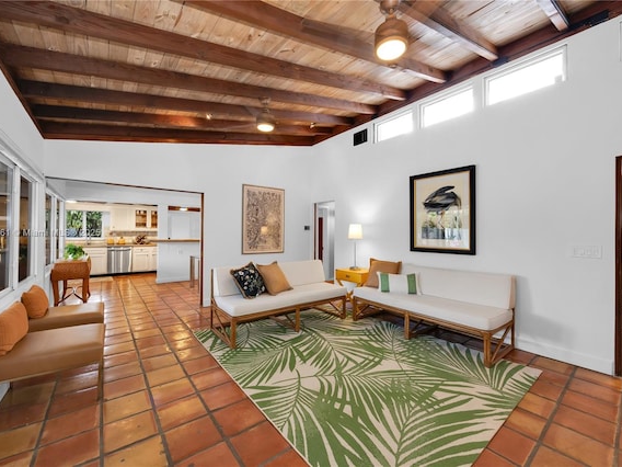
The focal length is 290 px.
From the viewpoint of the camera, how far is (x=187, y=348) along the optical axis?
3.23 meters

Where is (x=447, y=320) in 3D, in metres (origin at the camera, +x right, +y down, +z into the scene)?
(1.46, 0.93, 3.12)

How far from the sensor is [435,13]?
7.96 ft

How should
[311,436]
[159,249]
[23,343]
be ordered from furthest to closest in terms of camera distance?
1. [159,249]
2. [23,343]
3. [311,436]

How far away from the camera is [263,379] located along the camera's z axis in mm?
2567

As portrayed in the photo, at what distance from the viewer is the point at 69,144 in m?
4.03

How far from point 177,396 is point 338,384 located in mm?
1304

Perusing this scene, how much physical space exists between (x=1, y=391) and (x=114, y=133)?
340 centimetres

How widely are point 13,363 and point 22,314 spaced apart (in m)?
0.58

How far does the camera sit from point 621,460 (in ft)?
5.53

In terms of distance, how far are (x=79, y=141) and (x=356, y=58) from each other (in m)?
3.88

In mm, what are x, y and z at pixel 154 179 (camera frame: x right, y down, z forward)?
(-2449, -852, 4578)

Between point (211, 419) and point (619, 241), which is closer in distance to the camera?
point (211, 419)

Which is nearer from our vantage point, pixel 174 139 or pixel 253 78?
pixel 253 78

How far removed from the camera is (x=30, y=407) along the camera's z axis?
2.18 m

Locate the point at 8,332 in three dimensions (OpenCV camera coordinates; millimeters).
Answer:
(-2184, 714, 2104)

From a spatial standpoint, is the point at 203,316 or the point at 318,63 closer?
the point at 318,63

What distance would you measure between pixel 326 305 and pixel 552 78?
4163 millimetres

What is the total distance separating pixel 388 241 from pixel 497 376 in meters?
2.36

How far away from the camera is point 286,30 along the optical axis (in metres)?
2.36

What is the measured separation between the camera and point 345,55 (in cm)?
296

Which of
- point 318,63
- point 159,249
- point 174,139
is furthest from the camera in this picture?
point 159,249

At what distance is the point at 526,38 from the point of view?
3033mm
